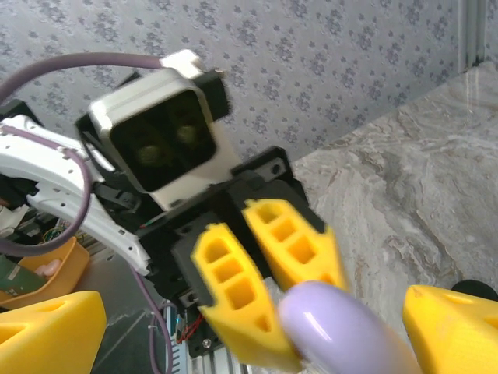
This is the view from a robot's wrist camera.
Prompt: distance gripper fingertips→the case at (342, 327) in centimetres?
Response: That's about 2.7 cm.

